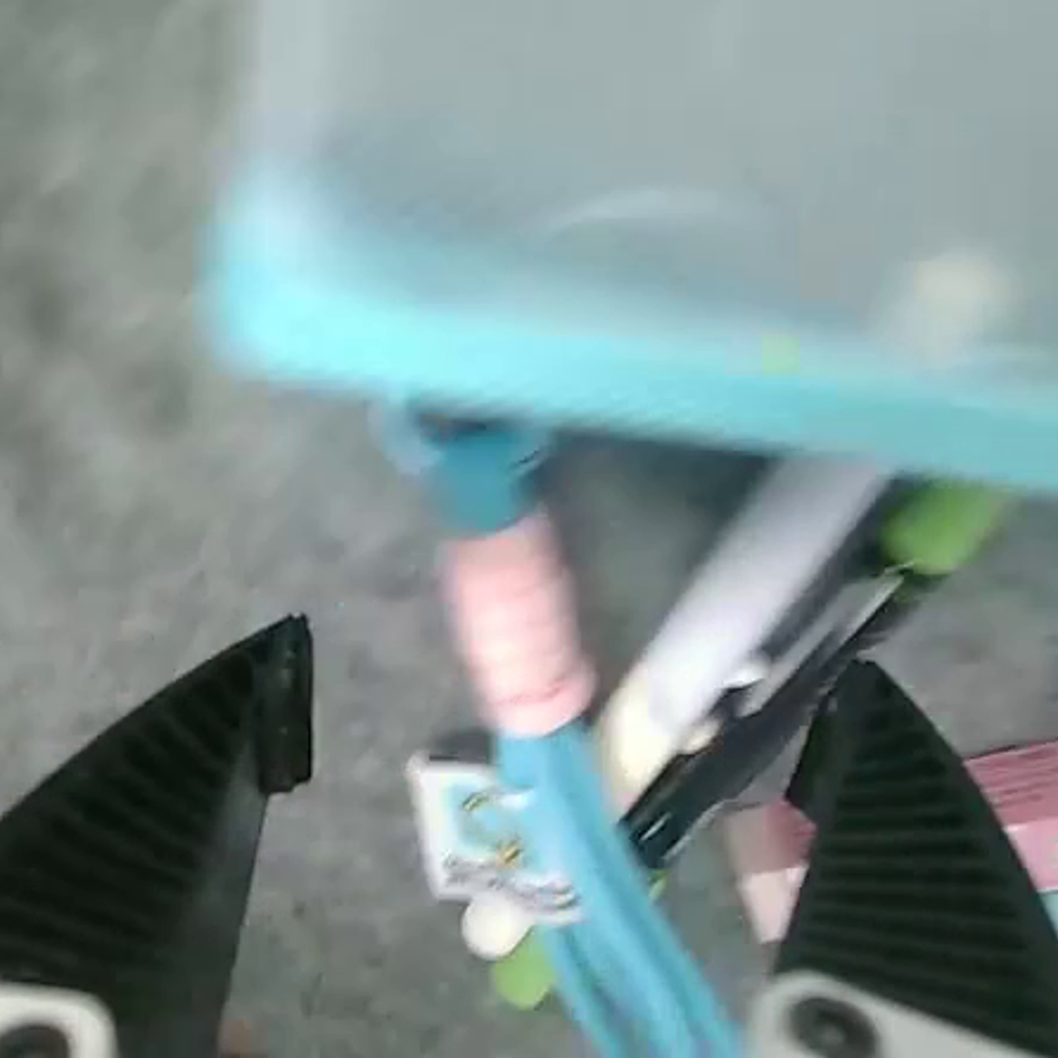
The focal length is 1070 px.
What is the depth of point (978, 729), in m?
0.170
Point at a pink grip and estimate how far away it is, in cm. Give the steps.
Location: (506, 577)
Edges: (458, 645), (573, 615)
Size in the image = √((573 - 458)² + (645 - 615)²) = 119 px
True size ≈ 1.7 cm
Distance = focal length · true size / size in the image = 1070 · 1.7 / 119 = 15.3 cm
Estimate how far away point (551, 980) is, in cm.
19.4
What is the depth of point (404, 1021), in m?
0.222
